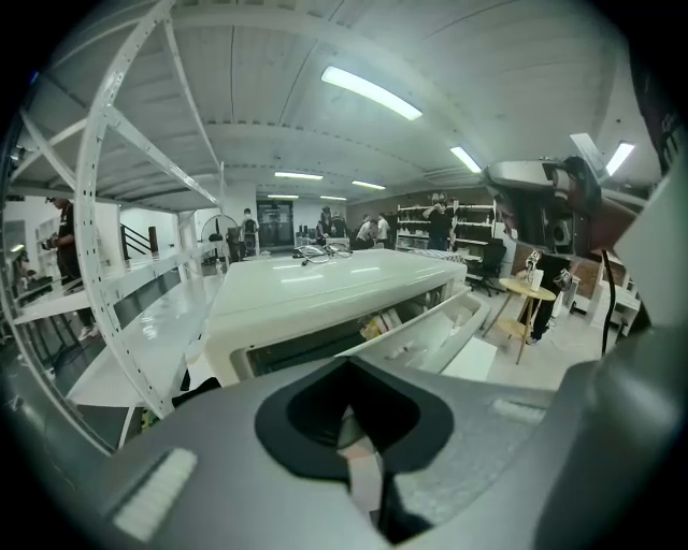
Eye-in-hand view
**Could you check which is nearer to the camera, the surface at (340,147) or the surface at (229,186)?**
The surface at (340,147) sits closer.

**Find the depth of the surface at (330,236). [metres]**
It's 3.25 metres away.

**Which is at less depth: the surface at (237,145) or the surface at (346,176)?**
The surface at (237,145).

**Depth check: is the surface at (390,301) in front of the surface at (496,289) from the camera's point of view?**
yes

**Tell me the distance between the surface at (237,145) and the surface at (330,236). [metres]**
2.74 metres or so.

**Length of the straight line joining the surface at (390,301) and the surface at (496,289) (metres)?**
Roughly 4.09 metres in a straight line.

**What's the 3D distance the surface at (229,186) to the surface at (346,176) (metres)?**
Straight line: 3.63 metres.

